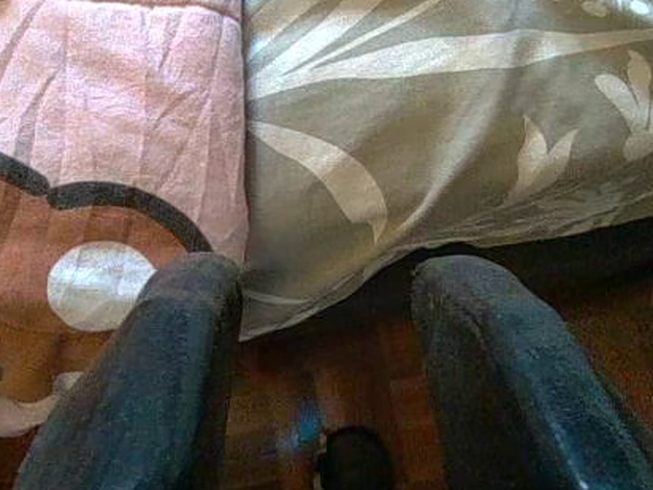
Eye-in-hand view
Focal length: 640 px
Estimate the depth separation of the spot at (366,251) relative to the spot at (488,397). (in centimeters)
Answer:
24.8 centimetres.
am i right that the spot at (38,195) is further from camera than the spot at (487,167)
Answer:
No.
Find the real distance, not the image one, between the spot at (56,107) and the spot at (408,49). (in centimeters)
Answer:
15.1 centimetres.
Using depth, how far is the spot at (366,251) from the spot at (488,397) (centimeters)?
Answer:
24.8 centimetres.
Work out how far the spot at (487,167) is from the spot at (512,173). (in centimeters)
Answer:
1.4 centimetres.
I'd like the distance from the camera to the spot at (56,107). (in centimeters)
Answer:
25.3 centimetres.
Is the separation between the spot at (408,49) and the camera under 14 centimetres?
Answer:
No.
